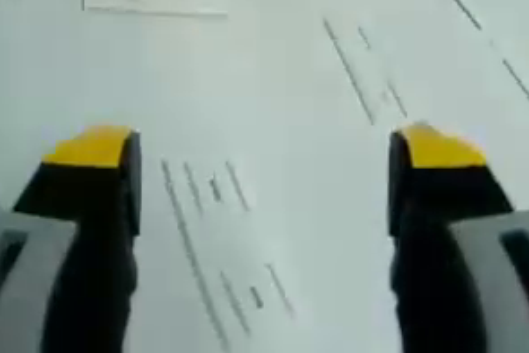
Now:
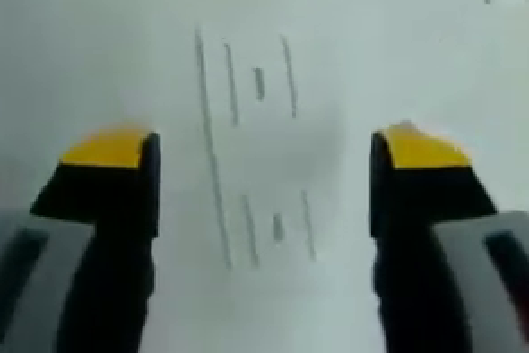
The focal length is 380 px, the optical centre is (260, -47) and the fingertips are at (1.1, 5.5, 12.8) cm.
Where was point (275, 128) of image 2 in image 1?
[234, 219]
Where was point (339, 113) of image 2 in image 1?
[280, 207]
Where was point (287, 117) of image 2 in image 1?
[242, 211]
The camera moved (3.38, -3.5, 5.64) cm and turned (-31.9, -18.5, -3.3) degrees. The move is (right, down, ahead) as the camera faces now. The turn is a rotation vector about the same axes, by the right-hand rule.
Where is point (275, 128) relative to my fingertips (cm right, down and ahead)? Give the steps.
Same point in image 1: (234, 219)
Lens distortion: too large to triangulate
Depth by eye ≈ 13.4 cm
Right of the camera ≈ 0.6 cm
Down from the camera ≈ 6.6 cm
From the fingertips = (right, down, depth) − fingertips = (0.6, 6.6, 13.4) − (1.1, 5.5, 12.8) = (-0.5, 1.1, 0.6) cm
Would the fingertips close on that exact spot? maybe
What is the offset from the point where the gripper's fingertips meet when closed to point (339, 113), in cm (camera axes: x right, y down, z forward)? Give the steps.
Same point in image 1: (280, 207)
Lens distortion: too large to triangulate
Depth by eye ≈ 13.9 cm
Right of the camera ≈ 3.2 cm
Down from the camera ≈ 6.4 cm
From the fingertips = (right, down, depth) − fingertips = (3.2, 6.4, 13.9) − (1.1, 5.5, 12.8) = (2.1, 0.9, 1.1) cm
Would the fingertips close on that exact spot? maybe
